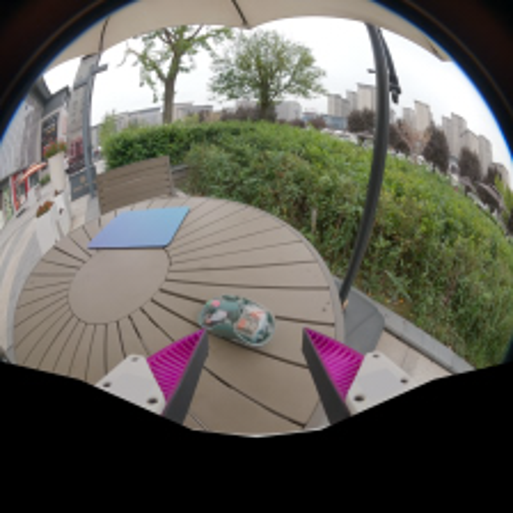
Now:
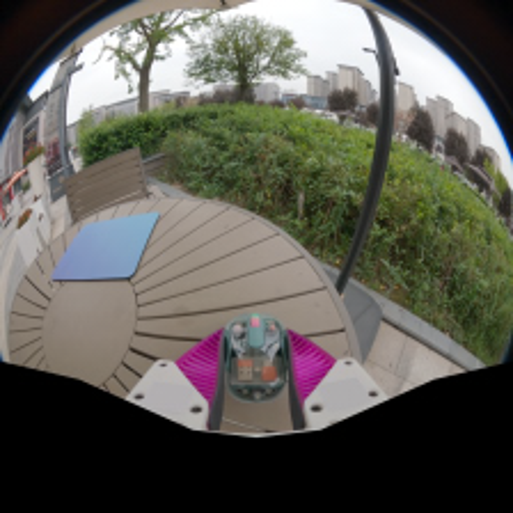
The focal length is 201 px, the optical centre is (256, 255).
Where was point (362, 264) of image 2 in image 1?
[369, 278]
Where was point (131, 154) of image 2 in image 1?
[160, 161]
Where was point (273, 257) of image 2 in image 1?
[278, 240]
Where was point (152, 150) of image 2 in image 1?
[175, 161]
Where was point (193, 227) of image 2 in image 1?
[218, 218]
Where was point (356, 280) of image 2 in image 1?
[361, 291]
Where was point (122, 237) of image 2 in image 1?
[158, 220]
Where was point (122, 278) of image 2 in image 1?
[158, 246]
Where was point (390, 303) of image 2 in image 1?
[394, 314]
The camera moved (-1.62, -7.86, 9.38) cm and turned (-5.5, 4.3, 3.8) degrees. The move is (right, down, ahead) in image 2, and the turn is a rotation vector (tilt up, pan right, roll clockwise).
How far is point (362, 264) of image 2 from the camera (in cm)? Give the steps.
In image 1: (369, 278)
Lens distortion: too large to triangulate
Depth by eye ~ 126.1 cm
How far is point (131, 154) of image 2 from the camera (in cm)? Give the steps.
In image 1: (160, 161)
Lens distortion: too large to triangulate
Depth by eye ~ 79.1 cm
